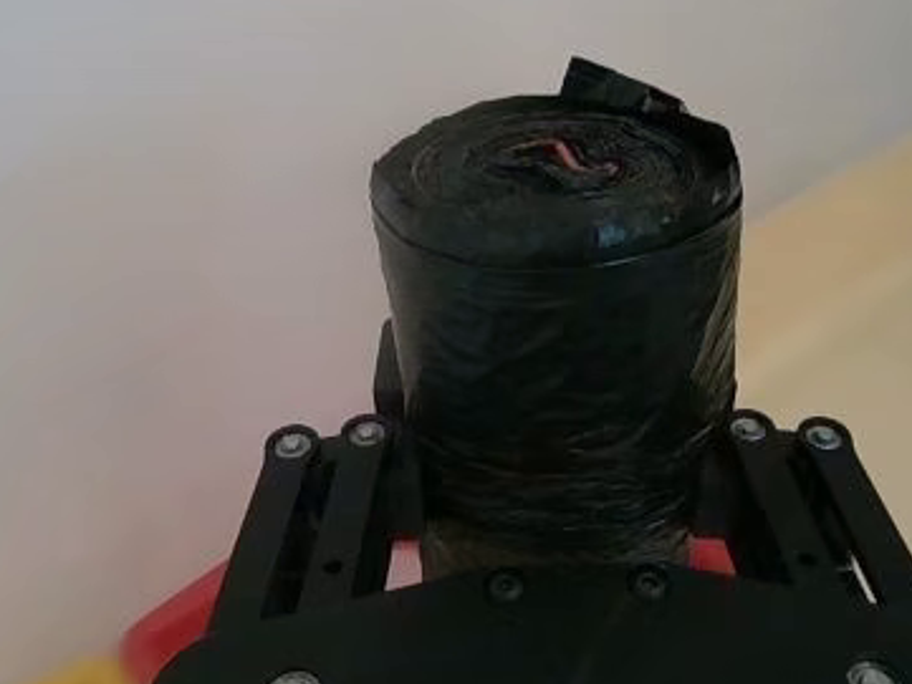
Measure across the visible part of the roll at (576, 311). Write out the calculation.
Physical size ~ 5.2 cm
Edge pixels: (389, 321), (735, 303)
Apparent size = sqrt((735 - 389)**2 + (321 - 303)**2) = 346 px
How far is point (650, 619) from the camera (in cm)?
11.5
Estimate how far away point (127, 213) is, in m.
0.372
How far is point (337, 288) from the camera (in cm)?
43.9
